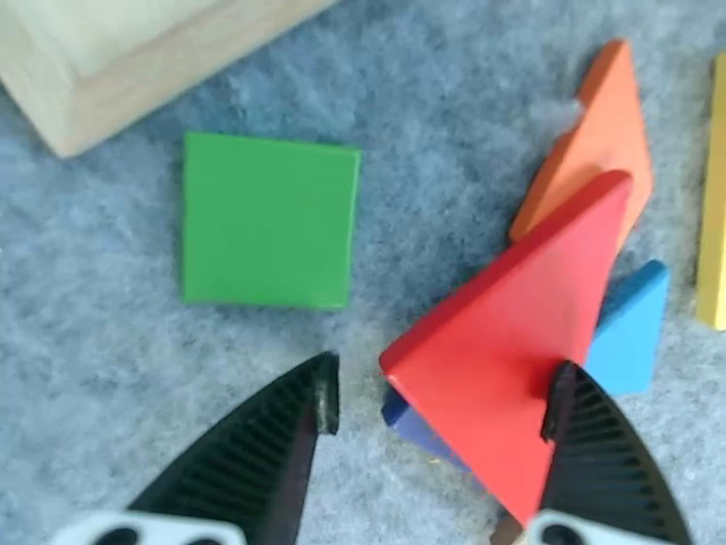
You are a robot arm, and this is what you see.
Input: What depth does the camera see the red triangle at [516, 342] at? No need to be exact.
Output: 109 millimetres
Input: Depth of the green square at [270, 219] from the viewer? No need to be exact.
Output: 105 millimetres
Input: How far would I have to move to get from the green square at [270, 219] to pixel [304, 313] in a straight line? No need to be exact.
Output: 27 millimetres
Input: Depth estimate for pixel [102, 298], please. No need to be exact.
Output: 113 millimetres
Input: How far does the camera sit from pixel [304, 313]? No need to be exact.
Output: 122 millimetres
